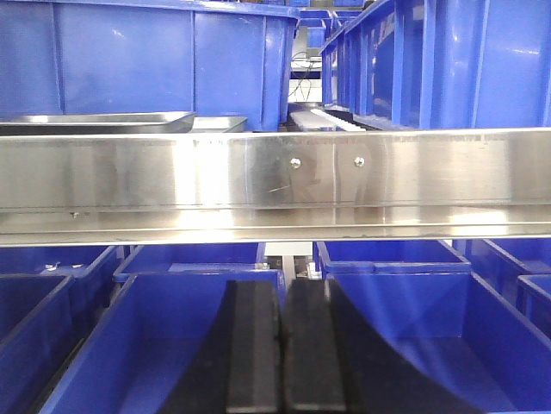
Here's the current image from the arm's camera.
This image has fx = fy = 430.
Depth comparison of the point at column 156, row 354 and the steel rail located at column 275, row 177: the farther is the point at column 156, row 354.
The point at column 96, row 349 appears at a camera distance of 29.8 in.
Seen from the camera, the point at column 78, row 305 lies at a depth of 36.8 in.
When the point at column 18, row 242 and the point at column 459, row 294 are compared by distance to the camera, the closer is the point at column 18, row 242.
In this image, the depth of the point at column 76, row 225 is roughly 14.7 in.
In the real scene, the point at column 18, row 242 and the steel rail located at column 275, row 177 are separated by 9.3 in, point to point.
The point at column 78, row 305 lies at a distance from the point at column 96, row 349 of about 8.4 in.
distance from the point at column 157, row 216 to the point at column 156, row 354 is roughly 27.6 in
